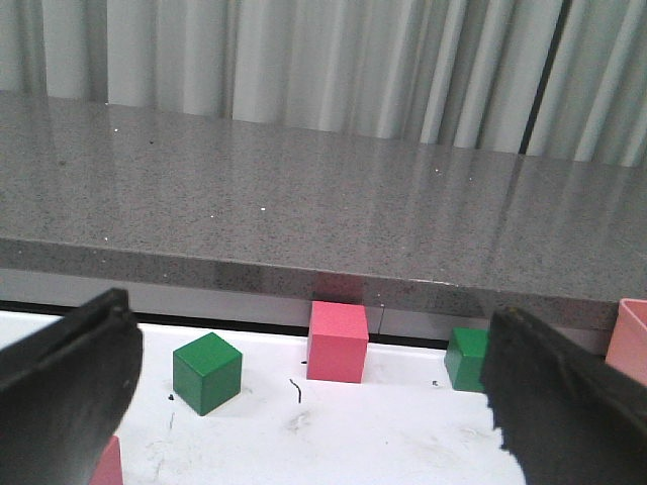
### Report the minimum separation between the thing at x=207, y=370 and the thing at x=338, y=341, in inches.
3

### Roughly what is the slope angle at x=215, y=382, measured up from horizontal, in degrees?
88

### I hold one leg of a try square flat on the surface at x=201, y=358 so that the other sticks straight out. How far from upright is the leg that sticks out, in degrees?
1

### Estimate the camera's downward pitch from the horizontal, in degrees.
27

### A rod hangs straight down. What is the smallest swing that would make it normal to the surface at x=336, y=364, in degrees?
88

